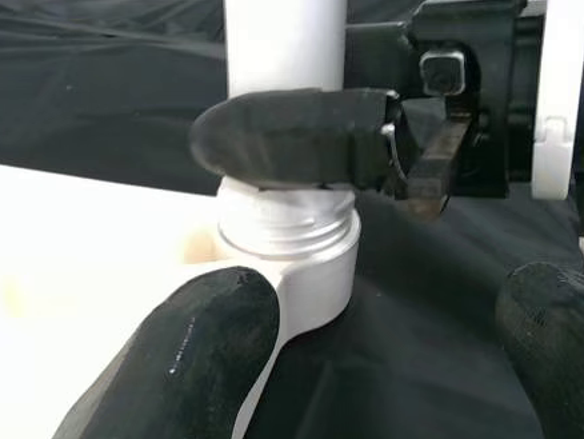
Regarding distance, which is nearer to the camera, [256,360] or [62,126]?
[256,360]

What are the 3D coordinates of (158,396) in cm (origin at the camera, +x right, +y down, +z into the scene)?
(-1.5, 2.0, 6.2)

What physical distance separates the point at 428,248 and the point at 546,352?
21.8cm

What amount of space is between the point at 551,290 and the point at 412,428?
14.2 cm

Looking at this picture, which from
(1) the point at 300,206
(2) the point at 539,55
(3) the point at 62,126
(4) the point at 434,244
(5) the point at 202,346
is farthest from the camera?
(3) the point at 62,126

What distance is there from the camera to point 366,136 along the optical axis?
0.138m

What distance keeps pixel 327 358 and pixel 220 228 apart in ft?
0.240

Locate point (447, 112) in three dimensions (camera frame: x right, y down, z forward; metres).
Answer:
(0.043, -0.029, 0.147)

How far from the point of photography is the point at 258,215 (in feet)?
0.689

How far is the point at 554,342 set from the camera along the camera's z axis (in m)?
0.073

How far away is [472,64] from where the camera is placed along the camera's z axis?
13.8 centimetres

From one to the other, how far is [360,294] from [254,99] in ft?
0.440

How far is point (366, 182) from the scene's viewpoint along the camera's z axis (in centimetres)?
14.7

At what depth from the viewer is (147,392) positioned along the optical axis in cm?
6.2

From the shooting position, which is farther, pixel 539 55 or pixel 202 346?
pixel 539 55

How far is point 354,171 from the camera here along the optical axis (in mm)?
146

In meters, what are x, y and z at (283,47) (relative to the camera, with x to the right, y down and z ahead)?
(-0.002, -0.052, 0.169)

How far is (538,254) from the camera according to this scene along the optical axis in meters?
0.286

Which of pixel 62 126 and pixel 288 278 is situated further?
pixel 62 126

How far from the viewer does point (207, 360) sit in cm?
7.0

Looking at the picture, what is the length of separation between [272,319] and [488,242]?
0.764 ft

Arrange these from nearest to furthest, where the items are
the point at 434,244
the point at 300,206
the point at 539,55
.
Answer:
the point at 539,55 < the point at 300,206 < the point at 434,244

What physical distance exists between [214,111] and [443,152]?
0.082m
